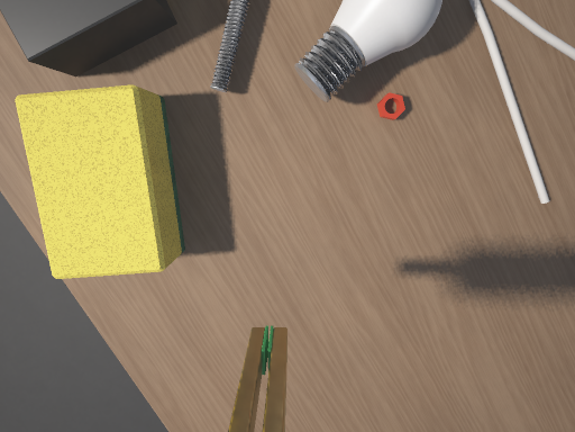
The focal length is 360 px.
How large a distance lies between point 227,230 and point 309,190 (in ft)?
0.183

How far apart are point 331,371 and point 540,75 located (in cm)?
21.6

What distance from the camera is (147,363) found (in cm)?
23.7

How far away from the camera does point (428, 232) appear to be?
217mm

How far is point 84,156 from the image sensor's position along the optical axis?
6.88 inches

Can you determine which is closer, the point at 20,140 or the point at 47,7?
the point at 47,7

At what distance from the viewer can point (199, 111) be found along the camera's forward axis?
20.6cm

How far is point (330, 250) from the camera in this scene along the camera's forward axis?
22.0cm

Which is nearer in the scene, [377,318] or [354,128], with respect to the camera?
[354,128]

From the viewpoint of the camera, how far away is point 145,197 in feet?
0.583

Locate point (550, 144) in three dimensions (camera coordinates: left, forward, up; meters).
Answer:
(-0.152, 0.206, 0.041)

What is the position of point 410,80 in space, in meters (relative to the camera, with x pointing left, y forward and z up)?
(-0.069, 0.201, 0.076)

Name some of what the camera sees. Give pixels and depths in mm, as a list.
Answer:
- bulb [364,39]: 164 mm
- bolt [229,44]: 186 mm
- sponge [102,180]: 177 mm
- nut [399,106]: 198 mm

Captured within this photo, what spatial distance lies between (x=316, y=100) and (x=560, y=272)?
184 mm

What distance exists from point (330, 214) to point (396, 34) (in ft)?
0.330

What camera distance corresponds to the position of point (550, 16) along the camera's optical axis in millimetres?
193

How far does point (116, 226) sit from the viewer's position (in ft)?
0.594

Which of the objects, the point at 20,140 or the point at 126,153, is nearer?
the point at 126,153
